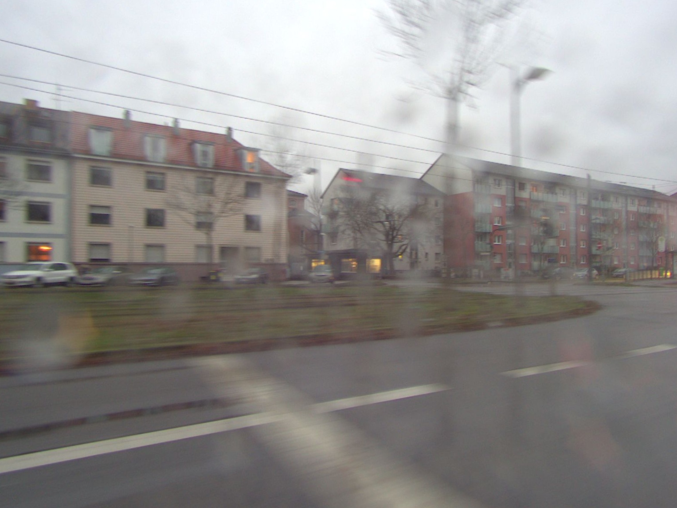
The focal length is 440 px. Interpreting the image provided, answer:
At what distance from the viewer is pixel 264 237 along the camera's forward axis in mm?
42429

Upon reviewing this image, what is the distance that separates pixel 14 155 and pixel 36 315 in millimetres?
29681

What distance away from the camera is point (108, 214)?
3528 centimetres

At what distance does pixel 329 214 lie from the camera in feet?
214

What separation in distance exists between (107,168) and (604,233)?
135 feet

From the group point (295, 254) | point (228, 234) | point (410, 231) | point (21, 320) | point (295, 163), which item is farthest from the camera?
point (295, 254)

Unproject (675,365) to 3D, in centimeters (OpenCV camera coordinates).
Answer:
(479, 152, 635)

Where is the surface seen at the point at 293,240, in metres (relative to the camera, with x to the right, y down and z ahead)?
(-8.04, -2.23, 77.40)

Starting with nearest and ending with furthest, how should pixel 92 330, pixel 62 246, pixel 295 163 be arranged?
pixel 92 330 < pixel 295 163 < pixel 62 246

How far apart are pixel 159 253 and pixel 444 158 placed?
1256 inches

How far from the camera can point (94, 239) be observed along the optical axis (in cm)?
3468

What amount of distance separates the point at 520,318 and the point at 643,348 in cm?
304

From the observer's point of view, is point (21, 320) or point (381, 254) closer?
point (21, 320)

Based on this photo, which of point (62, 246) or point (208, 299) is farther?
point (62, 246)

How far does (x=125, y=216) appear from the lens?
35.9 m

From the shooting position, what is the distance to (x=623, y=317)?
36.9 ft

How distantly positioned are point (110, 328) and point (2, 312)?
4.75 meters

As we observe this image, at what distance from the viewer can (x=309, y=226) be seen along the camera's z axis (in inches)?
3078

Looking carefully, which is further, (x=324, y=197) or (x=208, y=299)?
(x=324, y=197)

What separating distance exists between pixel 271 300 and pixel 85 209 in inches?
1096

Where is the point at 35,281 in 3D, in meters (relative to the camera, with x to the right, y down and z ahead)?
(-16.80, 1.45, 23.74)

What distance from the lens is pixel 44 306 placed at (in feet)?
37.0

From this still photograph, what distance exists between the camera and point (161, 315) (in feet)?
30.5
